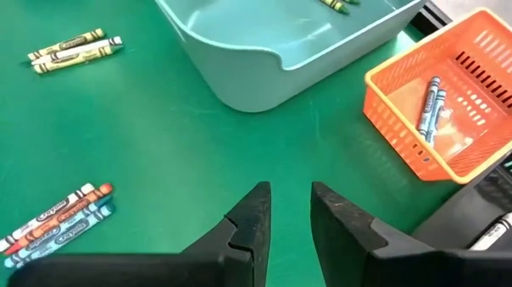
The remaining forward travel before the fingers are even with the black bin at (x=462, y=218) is 0.111 m.
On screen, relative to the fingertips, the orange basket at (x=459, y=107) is higher.
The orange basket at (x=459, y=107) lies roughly 0.262 m from the fingertips.
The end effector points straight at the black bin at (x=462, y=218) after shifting 0.161 m to the right and 0.087 m down.
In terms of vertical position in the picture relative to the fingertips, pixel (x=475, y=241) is further down.
